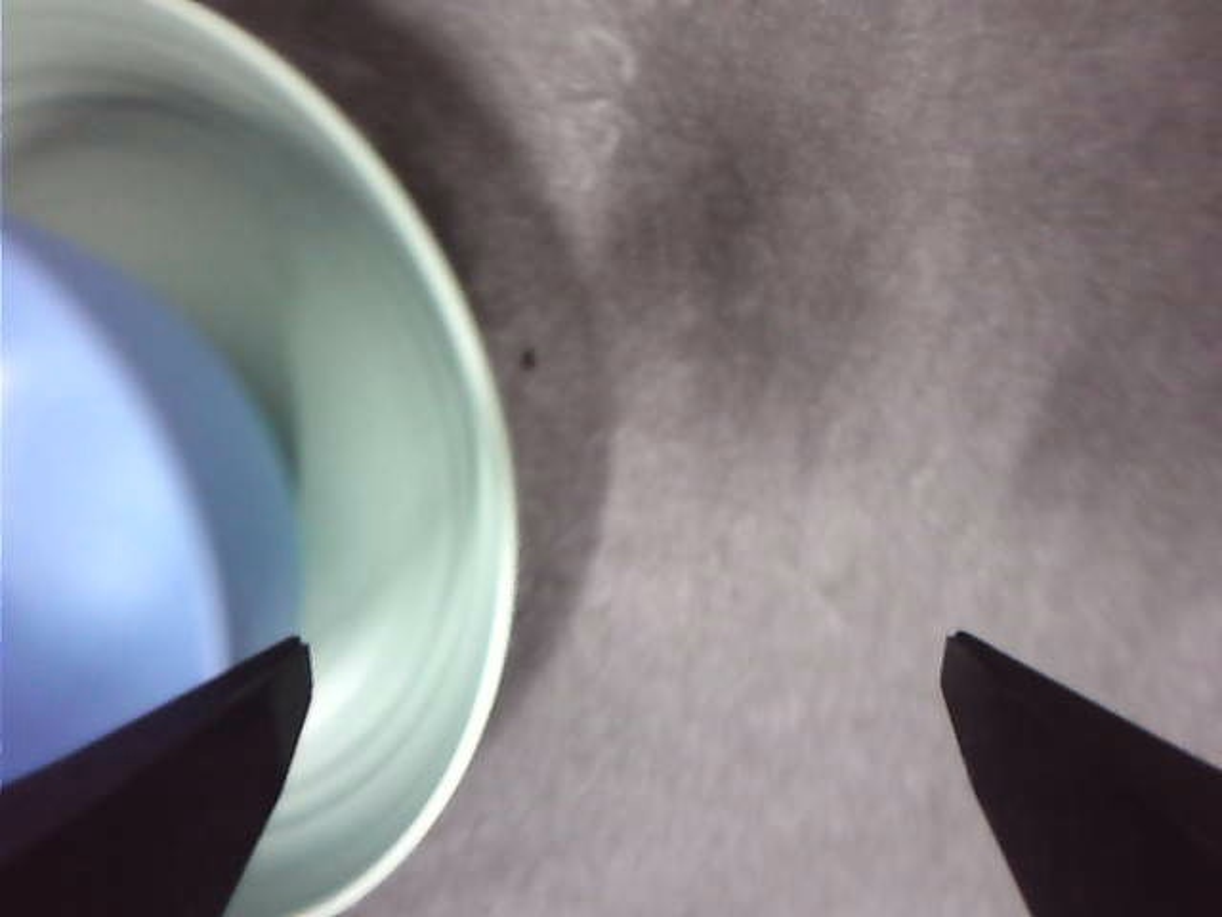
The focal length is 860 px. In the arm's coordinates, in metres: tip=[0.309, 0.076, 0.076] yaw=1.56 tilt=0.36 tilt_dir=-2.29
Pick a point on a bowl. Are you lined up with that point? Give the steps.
Bowl: at (96, 497)
Where the gripper would land: (697, 572)
Error right in the picture ~ -0.128 m
Error up in the picture ~ 0.010 m
Picture right, in the arm's axes = (cos(yaw), sin(yaw)) = (cos(1.56), sin(1.56)) = (0.011, 1.000)
Picture up, in the arm's axes = (-sin(yaw), cos(yaw)) = (-1.000, 0.011)
Move = error right * picture right + error up * picture up = -0.128 * (0.011, 1.000) + 0.010 * (-1.000, 0.011) = (-0.011, -0.128) m
Goal = tip + move = (0.309, 0.076) + (-0.011, -0.128) = (0.298, -0.052) m
Length of the move = sqrt((-0.011)**2 + (-0.128)**2) = 0.128 m
Lined up (within 0.02 m)? 0.128 >= 0.02, so no
